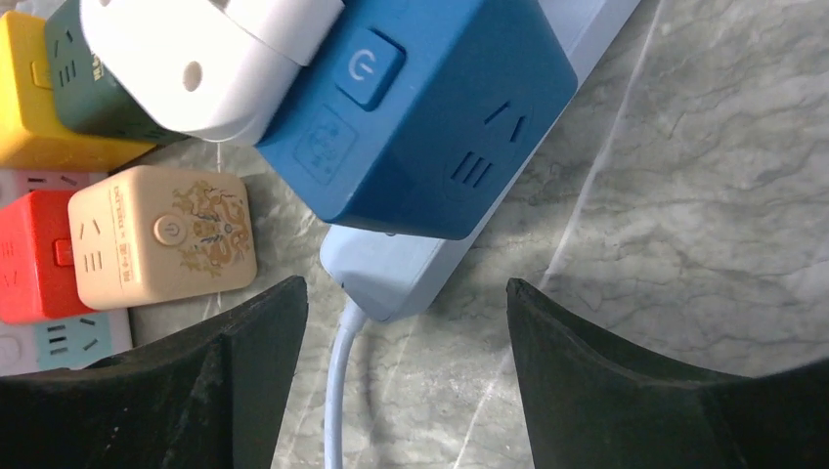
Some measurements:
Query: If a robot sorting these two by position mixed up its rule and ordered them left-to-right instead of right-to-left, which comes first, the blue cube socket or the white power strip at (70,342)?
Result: The white power strip
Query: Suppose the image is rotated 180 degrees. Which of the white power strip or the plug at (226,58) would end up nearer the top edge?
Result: The white power strip
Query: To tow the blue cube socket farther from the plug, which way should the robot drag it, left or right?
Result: Right
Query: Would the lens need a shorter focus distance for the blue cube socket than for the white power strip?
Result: Yes
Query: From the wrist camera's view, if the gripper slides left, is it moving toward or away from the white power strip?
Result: Toward
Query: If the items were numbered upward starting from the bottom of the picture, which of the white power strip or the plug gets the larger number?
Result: The plug
